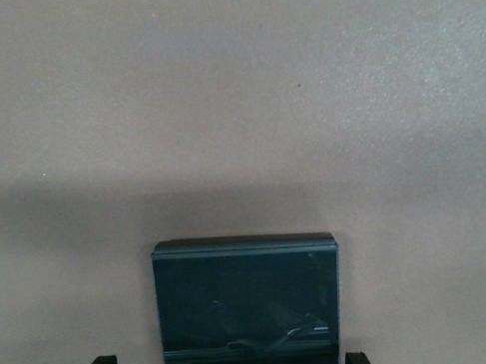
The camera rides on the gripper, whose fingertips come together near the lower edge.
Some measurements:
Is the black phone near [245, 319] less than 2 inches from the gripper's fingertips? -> yes
